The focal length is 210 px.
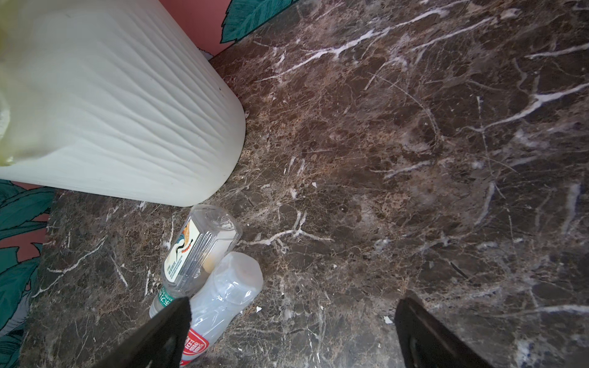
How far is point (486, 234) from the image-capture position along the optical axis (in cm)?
19.1

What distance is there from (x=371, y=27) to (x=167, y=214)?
430 millimetres

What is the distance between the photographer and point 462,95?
0.760ft

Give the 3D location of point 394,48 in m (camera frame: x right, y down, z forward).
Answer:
(0.131, -0.166, 0.279)

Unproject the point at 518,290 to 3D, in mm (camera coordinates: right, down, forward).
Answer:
(187, 83, 173)

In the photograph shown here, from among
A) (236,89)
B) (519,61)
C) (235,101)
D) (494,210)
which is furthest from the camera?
(236,89)

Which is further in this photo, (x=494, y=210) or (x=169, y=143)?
(x=169, y=143)

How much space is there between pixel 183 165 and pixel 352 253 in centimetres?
22.7

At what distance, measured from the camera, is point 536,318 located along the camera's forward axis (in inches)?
6.47

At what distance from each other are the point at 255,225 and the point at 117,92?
0.644 feet

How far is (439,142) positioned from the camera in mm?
227

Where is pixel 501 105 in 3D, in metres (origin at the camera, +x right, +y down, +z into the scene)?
(0.209, -0.074, 0.215)

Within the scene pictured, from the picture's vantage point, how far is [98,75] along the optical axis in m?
0.16

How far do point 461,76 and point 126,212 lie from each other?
58.7 cm

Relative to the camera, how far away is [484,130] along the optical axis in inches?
8.43

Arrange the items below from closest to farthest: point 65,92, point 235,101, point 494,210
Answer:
point 65,92 → point 494,210 → point 235,101

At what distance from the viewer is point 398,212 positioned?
224mm

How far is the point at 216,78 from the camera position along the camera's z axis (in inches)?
11.66

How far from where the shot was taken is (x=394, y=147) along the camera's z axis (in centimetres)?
24.5

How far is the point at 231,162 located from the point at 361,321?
0.26m

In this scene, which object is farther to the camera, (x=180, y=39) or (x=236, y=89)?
(x=236, y=89)

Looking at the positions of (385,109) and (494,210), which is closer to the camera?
(494,210)

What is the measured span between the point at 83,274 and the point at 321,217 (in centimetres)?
52.4
